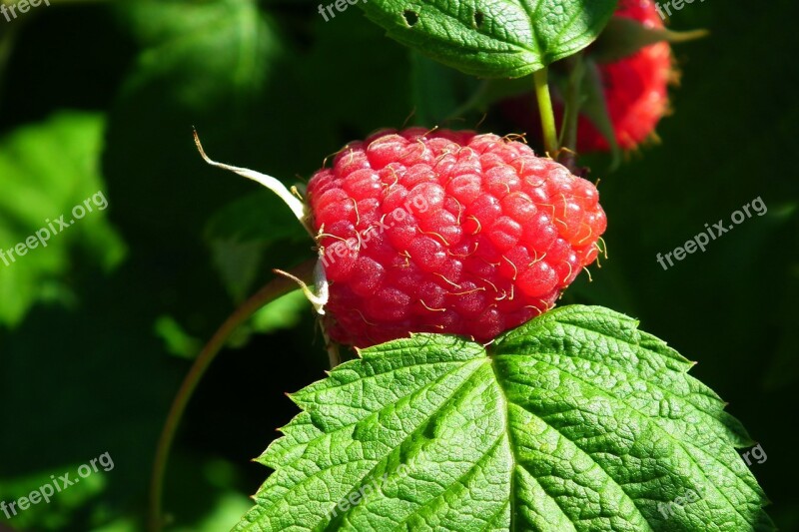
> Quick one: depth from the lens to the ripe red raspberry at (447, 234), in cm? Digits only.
12.4
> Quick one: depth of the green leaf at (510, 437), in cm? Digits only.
12.2
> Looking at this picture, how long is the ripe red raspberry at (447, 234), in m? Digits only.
0.024
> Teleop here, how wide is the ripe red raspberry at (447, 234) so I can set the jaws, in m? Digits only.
0.017
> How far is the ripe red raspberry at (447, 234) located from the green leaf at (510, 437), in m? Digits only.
0.018
